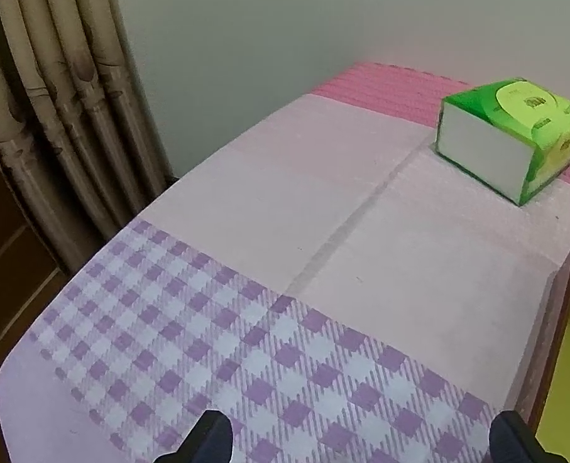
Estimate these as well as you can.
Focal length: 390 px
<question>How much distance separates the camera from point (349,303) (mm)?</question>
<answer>Approximately 230 mm.</answer>
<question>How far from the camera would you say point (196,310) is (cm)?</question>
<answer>Approximately 24.7 cm.</answer>
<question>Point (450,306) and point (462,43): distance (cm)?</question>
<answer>Approximately 37.8 cm.</answer>
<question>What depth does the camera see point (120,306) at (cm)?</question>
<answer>Approximately 26.2 cm.</answer>
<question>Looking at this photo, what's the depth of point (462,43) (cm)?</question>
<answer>Approximately 42.1 cm.</answer>
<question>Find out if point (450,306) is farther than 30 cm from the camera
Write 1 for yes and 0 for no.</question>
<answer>0</answer>
